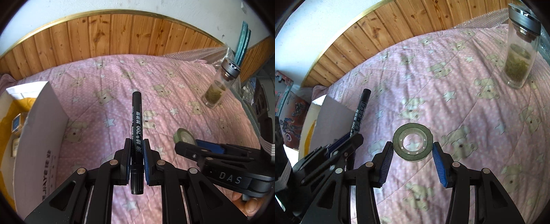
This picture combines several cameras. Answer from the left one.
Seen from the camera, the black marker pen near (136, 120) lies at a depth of 5 in.
